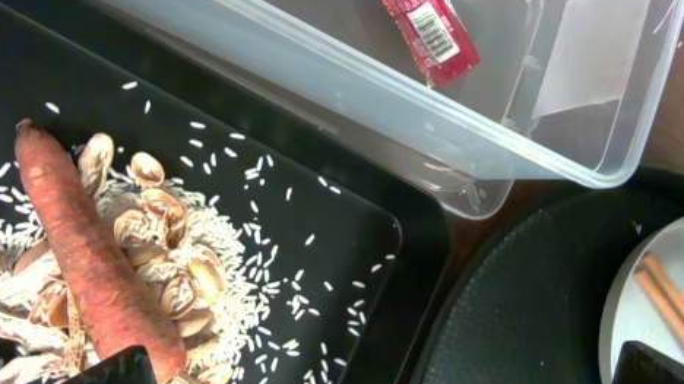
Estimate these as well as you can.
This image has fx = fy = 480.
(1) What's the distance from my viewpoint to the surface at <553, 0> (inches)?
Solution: 12.1
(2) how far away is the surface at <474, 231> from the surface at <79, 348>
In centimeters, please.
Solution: 21.1
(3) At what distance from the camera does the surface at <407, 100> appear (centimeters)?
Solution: 17.7
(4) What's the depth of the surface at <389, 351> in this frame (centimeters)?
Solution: 24.9
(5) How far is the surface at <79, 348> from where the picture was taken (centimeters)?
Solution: 21.2
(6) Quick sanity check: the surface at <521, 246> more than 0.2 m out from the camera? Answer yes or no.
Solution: Yes.
